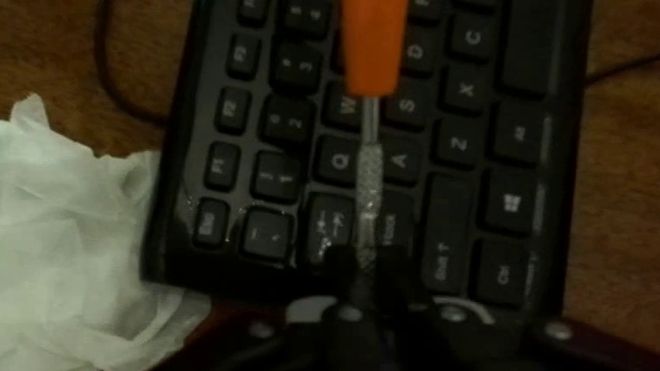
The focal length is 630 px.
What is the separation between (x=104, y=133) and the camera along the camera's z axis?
22.0cm

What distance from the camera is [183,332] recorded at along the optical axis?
0.665 feet

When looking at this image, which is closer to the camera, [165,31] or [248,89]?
[248,89]

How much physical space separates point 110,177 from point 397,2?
113 mm

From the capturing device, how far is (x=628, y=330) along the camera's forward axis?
23.6 centimetres

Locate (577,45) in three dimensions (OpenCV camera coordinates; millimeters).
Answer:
(83, -47, 232)

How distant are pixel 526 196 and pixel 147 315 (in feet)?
0.427

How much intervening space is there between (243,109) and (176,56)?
0.151ft

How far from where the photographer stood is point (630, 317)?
236 mm

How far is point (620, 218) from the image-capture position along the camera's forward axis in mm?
244

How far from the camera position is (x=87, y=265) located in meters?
0.194

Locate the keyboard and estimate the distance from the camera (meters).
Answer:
(293, 115), 0.206 meters

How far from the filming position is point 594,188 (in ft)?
0.802

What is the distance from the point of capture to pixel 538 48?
0.228 metres

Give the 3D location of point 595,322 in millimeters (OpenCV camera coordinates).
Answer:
(92, 49, 234)

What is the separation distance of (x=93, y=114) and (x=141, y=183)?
0.107ft

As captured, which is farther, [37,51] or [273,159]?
[37,51]
